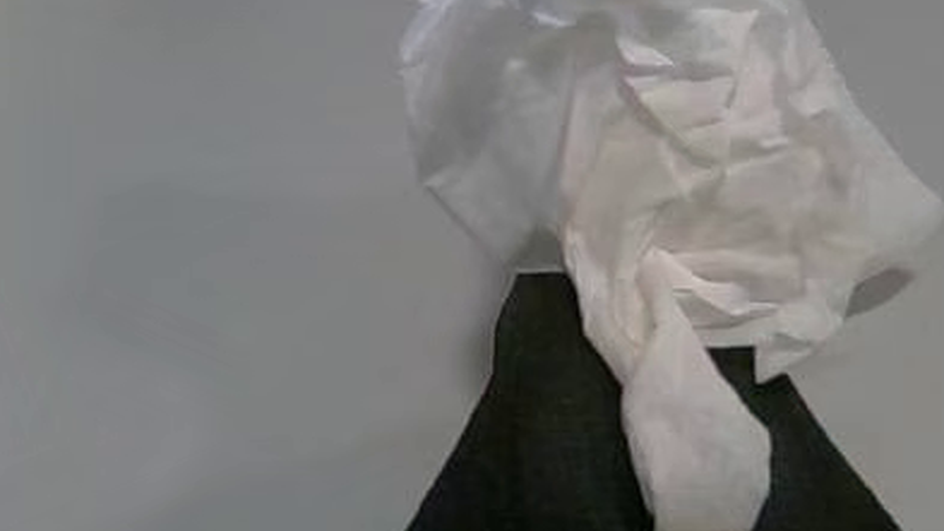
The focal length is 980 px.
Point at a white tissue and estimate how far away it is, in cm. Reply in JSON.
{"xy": [630, 97], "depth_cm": 9.5}
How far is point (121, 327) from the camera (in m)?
0.137
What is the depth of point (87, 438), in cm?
12.2
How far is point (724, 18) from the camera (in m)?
0.096
